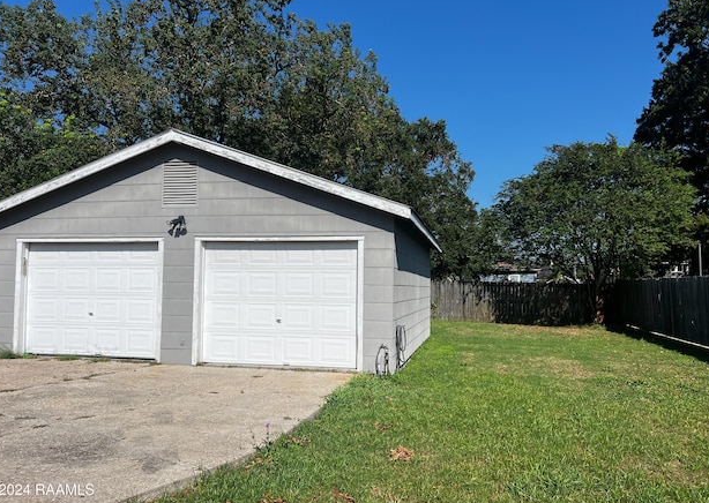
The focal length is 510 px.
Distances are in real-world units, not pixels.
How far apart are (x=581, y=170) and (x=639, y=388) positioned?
1392 cm

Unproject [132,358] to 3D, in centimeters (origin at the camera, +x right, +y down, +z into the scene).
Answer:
(-399, 192, 917)

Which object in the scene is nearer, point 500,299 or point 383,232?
point 383,232

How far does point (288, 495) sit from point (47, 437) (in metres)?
2.62

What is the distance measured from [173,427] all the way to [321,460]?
1.77 metres

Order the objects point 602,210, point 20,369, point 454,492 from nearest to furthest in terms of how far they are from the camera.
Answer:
point 454,492 < point 20,369 < point 602,210

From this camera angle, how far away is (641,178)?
18.5 metres

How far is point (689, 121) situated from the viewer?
86.5 ft

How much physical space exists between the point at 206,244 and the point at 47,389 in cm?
334

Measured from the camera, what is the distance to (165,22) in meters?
21.7

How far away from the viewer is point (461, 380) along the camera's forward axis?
7.75 meters

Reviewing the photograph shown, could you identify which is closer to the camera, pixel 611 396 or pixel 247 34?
pixel 611 396

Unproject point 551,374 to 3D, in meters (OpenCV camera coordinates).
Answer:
(3.32, 2.07, 8.58)

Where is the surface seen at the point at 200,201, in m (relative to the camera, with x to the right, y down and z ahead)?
(-2.73, -0.89, 9.04)

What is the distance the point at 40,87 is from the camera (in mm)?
23377

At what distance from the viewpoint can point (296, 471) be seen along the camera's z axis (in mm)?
3925

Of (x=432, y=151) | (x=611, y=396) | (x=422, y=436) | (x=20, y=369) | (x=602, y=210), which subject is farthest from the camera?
(x=432, y=151)

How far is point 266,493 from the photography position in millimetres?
3546

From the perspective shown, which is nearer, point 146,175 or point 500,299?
point 146,175

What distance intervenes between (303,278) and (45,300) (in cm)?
502

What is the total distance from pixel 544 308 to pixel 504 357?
11.2 meters

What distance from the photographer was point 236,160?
28.6 ft

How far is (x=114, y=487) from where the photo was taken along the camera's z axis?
11.6 feet
